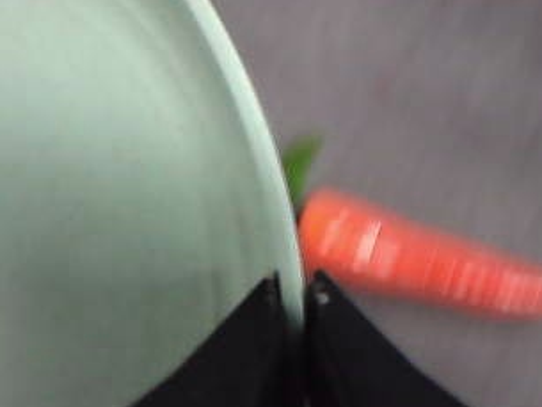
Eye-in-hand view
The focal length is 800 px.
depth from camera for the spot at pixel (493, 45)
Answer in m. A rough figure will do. 0.51
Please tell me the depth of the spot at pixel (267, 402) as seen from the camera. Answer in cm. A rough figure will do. 10
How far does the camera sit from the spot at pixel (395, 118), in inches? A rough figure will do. 20
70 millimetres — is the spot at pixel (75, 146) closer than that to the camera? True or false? false
